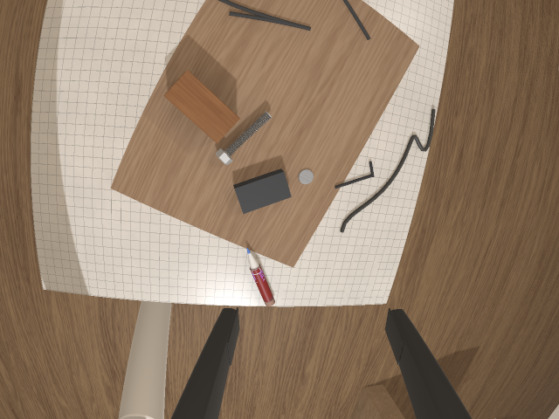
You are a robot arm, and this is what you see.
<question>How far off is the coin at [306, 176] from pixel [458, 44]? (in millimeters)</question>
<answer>Approximately 1077 millimeters.</answer>
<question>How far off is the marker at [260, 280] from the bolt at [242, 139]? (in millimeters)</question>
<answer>Approximately 194 millimeters.</answer>
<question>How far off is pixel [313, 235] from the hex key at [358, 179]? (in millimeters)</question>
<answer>Approximately 101 millimeters.</answer>
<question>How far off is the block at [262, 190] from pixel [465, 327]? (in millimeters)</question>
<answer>Approximately 1713 millimeters.</answer>
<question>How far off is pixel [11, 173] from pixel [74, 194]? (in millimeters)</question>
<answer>Approximately 817 millimeters.</answer>
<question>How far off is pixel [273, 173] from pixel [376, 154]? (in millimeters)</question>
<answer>Approximately 150 millimeters.</answer>
